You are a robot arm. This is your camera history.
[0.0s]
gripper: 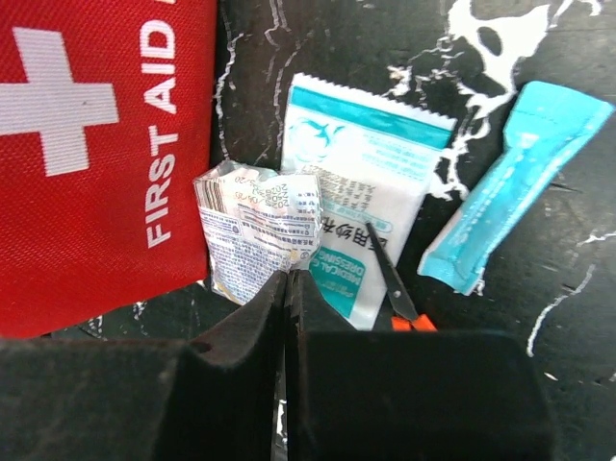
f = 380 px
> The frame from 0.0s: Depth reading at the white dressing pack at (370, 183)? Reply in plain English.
Along the camera's viewing axis, the white dressing pack at (370, 183) is 14.5 centimetres out.
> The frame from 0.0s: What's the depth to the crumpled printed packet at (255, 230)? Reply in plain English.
The crumpled printed packet at (255, 230) sits 15.9 centimetres from the camera.
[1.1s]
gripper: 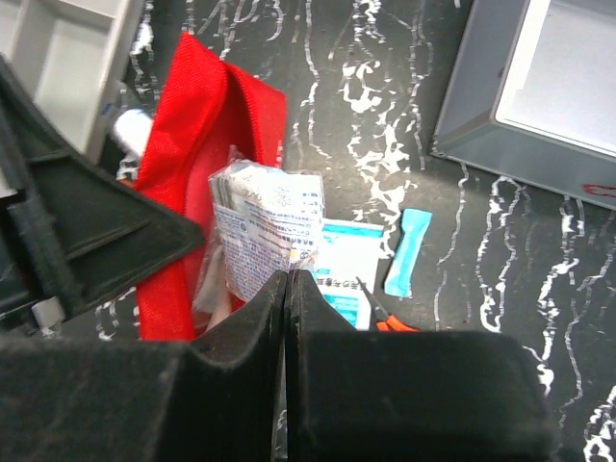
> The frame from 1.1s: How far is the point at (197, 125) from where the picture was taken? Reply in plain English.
Along the camera's viewing axis, the point at (197, 125) is 19.1 centimetres out.
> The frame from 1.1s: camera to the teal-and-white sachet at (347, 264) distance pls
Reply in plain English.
The estimated depth of the teal-and-white sachet at (347, 264) from the camera is 32.4 centimetres.
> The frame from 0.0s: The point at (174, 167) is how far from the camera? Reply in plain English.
The point at (174, 167) lies at roughly 14.6 centimetres from the camera.
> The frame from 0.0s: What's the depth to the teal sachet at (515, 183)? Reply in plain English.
The teal sachet at (515, 183) has a depth from the camera of 12.3 centimetres.
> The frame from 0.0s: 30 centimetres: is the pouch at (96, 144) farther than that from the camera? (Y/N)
N
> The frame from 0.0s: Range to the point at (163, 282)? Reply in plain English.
The distance from the camera to the point at (163, 282) comes out to 16.7 centimetres.
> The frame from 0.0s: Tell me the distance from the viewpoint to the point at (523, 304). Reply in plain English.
The camera is separated from the point at (523, 304) by 14.0 centimetres.
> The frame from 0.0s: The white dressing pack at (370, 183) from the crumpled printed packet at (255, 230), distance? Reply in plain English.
As the crow flies, the white dressing pack at (370, 183) to the crumpled printed packet at (255, 230) is 5.2 centimetres.
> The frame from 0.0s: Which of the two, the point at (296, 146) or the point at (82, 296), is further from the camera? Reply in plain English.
Depth comparison of the point at (296, 146) and the point at (82, 296): the farther is the point at (296, 146).
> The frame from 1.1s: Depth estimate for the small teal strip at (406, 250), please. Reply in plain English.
From the lens, the small teal strip at (406, 250) is about 32.2 centimetres away.
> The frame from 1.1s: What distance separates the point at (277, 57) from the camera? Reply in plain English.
Seen from the camera, the point at (277, 57) lies at a depth of 31.6 centimetres.
